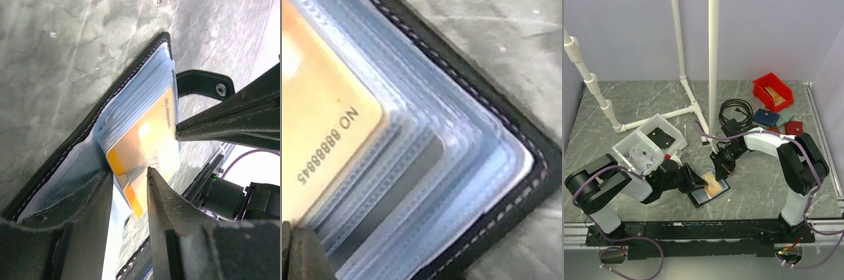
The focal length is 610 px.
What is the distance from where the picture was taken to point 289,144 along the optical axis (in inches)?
5.50

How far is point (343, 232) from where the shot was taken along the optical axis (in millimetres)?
146

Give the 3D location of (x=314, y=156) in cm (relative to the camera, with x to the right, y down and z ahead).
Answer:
(-2.5, 0.4, 13.8)

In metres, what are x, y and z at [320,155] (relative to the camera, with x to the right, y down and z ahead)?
(-0.023, 0.004, 0.137)

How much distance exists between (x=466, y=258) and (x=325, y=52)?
5.9cm

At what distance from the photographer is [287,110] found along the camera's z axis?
0.453 ft

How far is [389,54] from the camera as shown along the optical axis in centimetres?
13.7

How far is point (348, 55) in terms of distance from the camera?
13.2 cm

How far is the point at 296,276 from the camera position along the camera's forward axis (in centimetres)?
10.5

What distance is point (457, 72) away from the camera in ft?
0.46

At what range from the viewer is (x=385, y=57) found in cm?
13.6

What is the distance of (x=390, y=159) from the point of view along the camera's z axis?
13.8cm

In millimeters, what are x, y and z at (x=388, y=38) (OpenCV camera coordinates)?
(-8, -23, 139)

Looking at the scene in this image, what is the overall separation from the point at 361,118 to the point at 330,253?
0.122 feet
